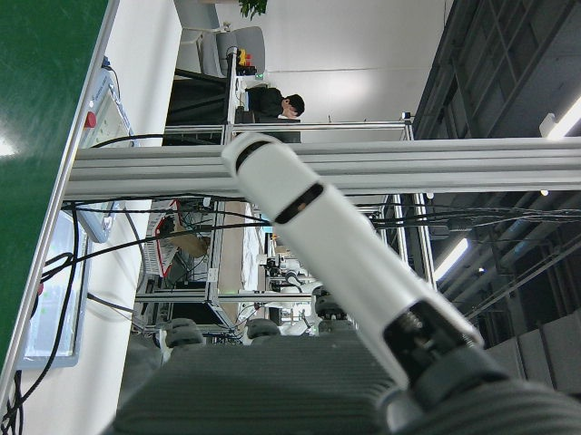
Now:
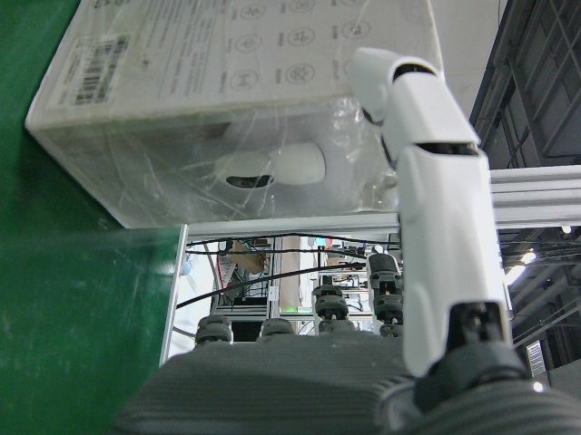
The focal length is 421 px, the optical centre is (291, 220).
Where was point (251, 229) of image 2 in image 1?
[147, 188]
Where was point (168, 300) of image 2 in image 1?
[40, 234]
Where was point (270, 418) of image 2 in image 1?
on the gripper
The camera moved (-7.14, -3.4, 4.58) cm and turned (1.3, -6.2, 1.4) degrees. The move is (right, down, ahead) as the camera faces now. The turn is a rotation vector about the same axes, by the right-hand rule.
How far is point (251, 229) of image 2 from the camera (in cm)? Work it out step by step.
In image 1: (147, 188)
Lens distortion: small
Corrected for the turn = (147, 188) rotated by (-1.3, 6.2, -1.4) degrees = (196, 201)
Disparity in x = 196 - 251 = -55 px
Pixels from centre = 196 - 291 = -95 px
Depth = (focal length · move right - pixels from centre · move ahead) / disparity = (421 · (-7.14) - (-95) · 4.58) / (-55) = (-3005.94 - (-435.1)) / (-55) = -2570.84 / (-55) = 46.7 cm
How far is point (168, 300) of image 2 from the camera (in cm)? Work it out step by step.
In image 1: (40, 234)
Lens distortion: small
Corrected for the turn = (40, 234) rotated by (-1.3, 6.2, -1.4) degrees = (98, 248)
Disparity in x = 98 - 168 = -70 px
Pixels from centre = 98 - 291 = -193 px
Depth = (focal length · move right - pixels from centre · move ahead) / disparity = (421 · (-7.14) - (-193) · 4.58) / (-70) = (-3005.94 - (-883.94)) / (-70) = -2122 / (-70) = 30.3 cm
